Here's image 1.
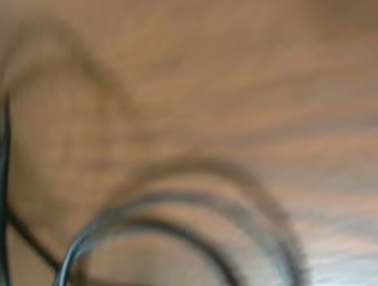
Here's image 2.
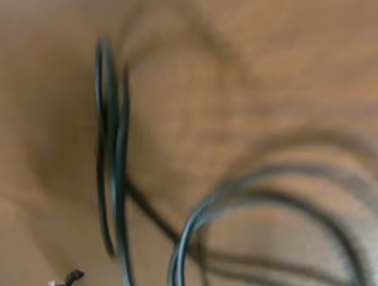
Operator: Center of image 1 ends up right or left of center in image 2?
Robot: right
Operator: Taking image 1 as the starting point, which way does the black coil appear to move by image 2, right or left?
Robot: right
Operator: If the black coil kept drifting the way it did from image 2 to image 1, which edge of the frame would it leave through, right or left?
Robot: left
